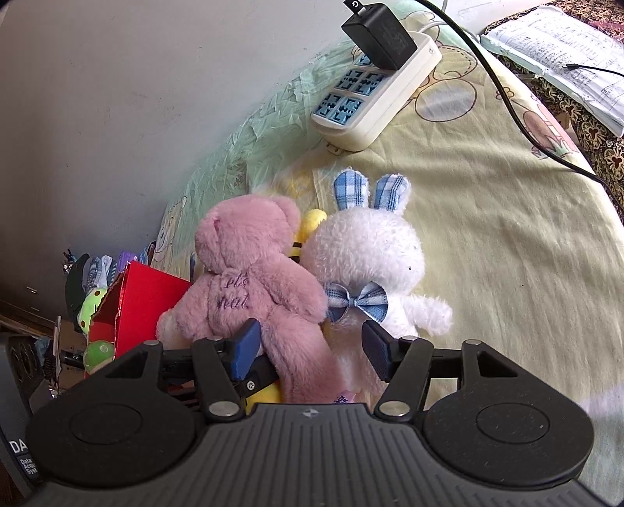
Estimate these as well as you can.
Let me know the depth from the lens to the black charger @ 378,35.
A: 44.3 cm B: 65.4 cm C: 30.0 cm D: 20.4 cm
D
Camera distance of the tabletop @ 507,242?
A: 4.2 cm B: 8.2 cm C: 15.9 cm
C
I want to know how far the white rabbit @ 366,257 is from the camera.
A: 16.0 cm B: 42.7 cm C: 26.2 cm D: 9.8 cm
A
